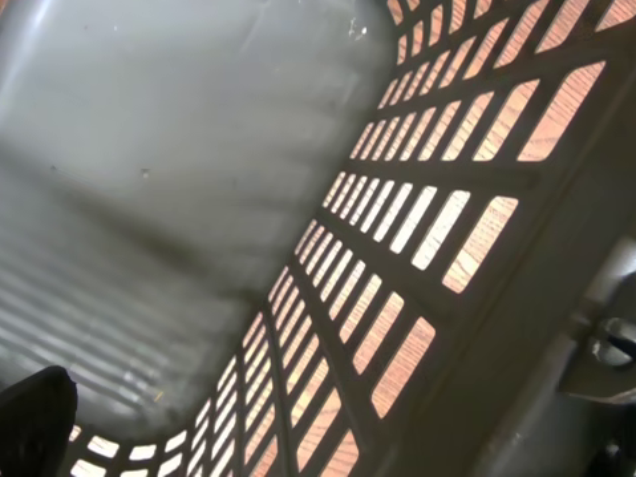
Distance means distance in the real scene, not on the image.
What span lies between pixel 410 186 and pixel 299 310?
9.1 cm

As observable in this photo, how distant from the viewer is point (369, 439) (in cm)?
11.0

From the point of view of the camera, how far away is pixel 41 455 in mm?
83

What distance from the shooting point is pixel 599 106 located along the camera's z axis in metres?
0.090

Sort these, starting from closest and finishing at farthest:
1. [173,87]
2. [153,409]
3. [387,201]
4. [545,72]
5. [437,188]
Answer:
[545,72] < [437,188] < [387,201] < [173,87] < [153,409]

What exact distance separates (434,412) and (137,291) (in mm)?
263

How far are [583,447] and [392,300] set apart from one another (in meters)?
0.069

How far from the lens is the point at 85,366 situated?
0.311m

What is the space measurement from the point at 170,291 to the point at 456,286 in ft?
0.803

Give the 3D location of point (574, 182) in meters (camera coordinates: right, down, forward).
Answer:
(0.051, -0.011, 0.087)

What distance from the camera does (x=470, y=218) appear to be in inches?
4.70

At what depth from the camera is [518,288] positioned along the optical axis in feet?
0.289

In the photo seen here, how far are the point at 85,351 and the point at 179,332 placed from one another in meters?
0.070

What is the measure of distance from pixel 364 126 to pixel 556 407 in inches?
9.82

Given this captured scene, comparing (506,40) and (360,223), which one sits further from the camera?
(360,223)

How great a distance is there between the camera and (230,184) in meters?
0.299

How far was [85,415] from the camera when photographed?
0.310 meters

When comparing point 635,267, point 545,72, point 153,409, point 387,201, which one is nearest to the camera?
point 635,267

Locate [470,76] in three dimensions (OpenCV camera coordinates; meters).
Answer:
(0.060, -0.063, 0.170)

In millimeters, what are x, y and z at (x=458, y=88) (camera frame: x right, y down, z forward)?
(56, -60, 175)

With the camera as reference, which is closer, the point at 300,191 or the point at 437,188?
the point at 437,188

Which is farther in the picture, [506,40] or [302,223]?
[302,223]

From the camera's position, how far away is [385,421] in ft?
0.352
